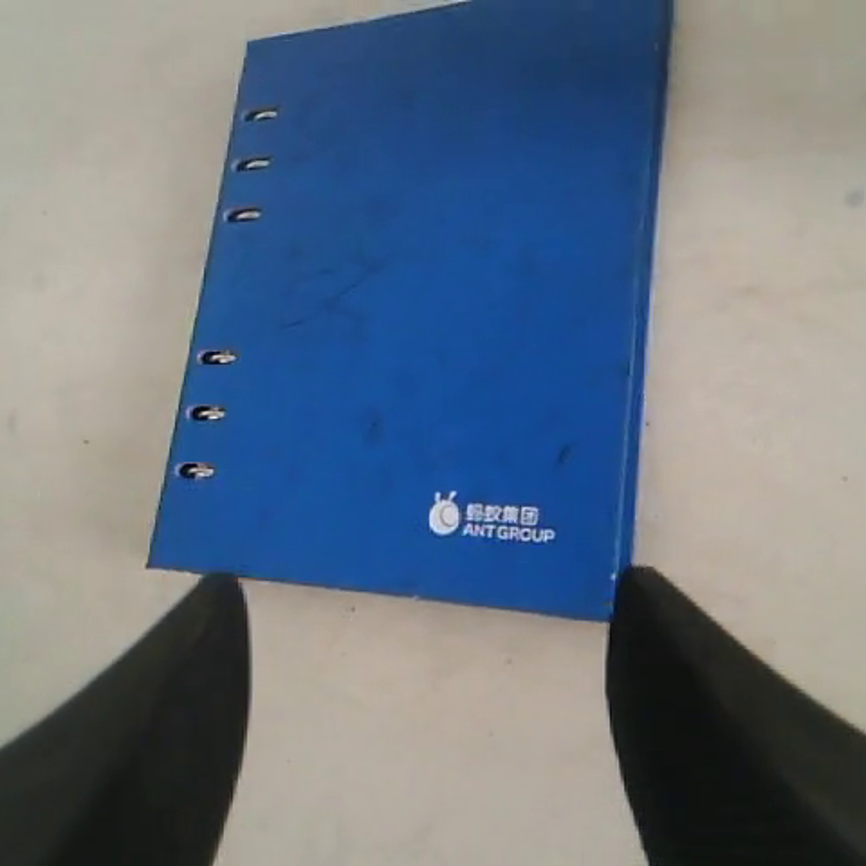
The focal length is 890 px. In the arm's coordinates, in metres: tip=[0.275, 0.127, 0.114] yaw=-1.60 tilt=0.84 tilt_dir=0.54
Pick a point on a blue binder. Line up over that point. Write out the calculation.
Blue binder: at (430, 307)
Spot straight below the gripper: (671, 663)
Gap right in the picture ≈ -0.058 m
Gap up in the picture ≈ 0.099 m
Picture right, in the arm's axes = (cos(yaw), sin(yaw)) = (cos(-1.60), sin(-1.60)) = (-0.029, -1.000)
Picture up, in the arm's axes = (-sin(yaw), cos(yaw)) = (1.000, -0.029)
Move = gap right * picture right + gap up * picture up = -0.058 * (-0.029, -1.000) + 0.099 * (1.000, -0.029) = (0.101, 0.055) m
Goal = tip + move = (0.275, 0.127) + (0.101, 0.055) = (0.376, 0.182) m
Distance to move = sqrt(0.101^2 + 0.055^2) = 0.115 m
Lined up before the move (within 0.02 m)? 0.115 >= 0.02, so no
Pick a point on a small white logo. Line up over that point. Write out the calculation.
Small white logo: at (493, 520)
Spot straight below the gripper: (671, 663)
Gap right in the picture ≈ -0.038 m
Gap up in the picture ≈ 0.035 m
Picture right, in the arm's axes = (cos(yaw), sin(yaw)) = (cos(-1.60), sin(-1.60)) = (-0.029, -1.000)
Picture up, in the arm's axes = (-sin(yaw), cos(yaw)) = (1.000, -0.029)
Move = gap right * picture right + gap up * picture up = -0.038 * (-0.029, -1.000) + 0.035 * (1.000, -0.029) = (0.036, 0.037) m
Goal = tip + move = (0.275, 0.127) + (0.036, 0.037) = (0.311, 0.164) m
Distance to move = sqrt(0.036^2 + 0.037^2) = 0.052 m
Lined up before the move (within 0.02 m)? 0.052 >= 0.02, so no
